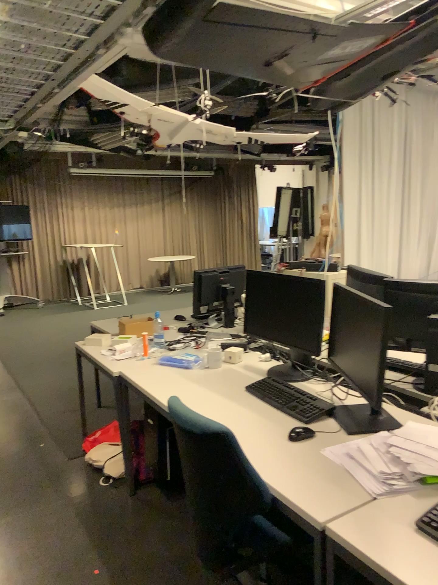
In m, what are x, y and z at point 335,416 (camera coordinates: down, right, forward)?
(0.52, 0.47, 1.93)

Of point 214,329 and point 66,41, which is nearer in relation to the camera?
point 66,41

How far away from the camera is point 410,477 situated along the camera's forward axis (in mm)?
1452

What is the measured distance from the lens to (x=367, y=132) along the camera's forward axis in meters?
4.56

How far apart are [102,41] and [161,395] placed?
60.0 inches

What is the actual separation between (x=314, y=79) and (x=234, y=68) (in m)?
0.57

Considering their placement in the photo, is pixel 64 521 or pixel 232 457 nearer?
pixel 232 457

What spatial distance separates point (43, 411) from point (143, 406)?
182cm

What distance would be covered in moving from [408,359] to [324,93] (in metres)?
1.26

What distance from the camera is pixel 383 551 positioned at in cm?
118

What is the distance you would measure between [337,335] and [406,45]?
3.60 ft

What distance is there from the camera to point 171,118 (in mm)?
2906

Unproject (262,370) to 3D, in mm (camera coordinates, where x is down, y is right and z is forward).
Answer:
(440, 232, 2541)

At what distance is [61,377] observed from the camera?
4.70 meters

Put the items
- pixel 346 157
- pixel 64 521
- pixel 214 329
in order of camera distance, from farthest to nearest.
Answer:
pixel 346 157, pixel 214 329, pixel 64 521

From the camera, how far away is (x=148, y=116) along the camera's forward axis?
2902 millimetres

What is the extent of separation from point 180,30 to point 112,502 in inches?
99.3

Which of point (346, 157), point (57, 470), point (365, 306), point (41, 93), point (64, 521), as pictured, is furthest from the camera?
point (346, 157)

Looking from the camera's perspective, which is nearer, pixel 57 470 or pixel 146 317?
pixel 57 470

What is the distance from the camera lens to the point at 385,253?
4.78 meters

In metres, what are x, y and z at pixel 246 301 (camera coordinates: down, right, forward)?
(0.09, 0.16, 2.66)

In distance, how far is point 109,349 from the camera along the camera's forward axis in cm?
303

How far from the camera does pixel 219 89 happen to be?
3.83 m
